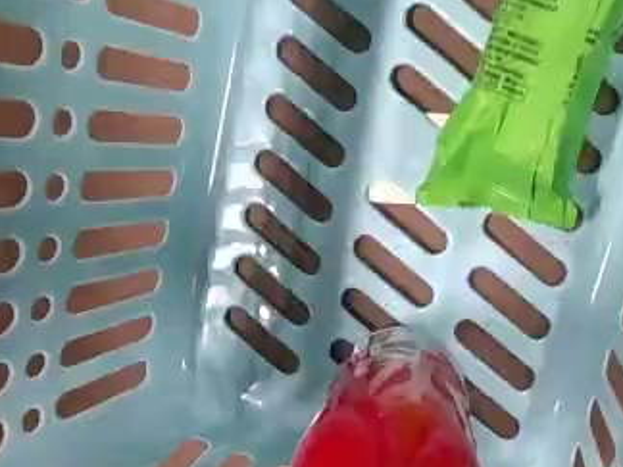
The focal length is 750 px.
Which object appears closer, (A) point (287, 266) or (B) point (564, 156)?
(B) point (564, 156)

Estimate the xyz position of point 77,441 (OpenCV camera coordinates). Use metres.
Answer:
(-0.082, 0.074, 0.269)

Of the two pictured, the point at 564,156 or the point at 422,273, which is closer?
the point at 564,156

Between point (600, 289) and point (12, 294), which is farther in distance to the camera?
point (600, 289)

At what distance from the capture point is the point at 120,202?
10.43 inches

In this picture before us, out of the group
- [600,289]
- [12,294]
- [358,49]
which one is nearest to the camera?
[12,294]

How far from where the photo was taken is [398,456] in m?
0.162

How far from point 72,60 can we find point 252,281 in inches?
4.52

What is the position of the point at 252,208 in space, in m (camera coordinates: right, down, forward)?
(-0.022, -0.009, 0.307)

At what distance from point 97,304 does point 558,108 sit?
0.552ft

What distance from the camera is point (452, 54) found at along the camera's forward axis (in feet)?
0.914

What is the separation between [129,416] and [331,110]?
141 mm

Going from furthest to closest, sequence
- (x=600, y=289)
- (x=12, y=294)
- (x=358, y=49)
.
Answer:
(x=358, y=49) > (x=600, y=289) > (x=12, y=294)

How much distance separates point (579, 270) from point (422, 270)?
6.0cm

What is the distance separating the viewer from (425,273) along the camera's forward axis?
287mm

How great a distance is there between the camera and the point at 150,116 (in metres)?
0.269

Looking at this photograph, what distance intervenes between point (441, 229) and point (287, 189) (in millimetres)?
63

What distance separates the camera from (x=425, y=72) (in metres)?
0.280

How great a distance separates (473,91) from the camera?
9.67 inches

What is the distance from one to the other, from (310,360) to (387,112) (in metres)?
0.104

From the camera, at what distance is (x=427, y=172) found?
11.14 inches

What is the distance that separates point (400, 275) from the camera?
0.954 feet

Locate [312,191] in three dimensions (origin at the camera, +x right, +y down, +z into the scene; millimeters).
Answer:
(1, -16, 298)
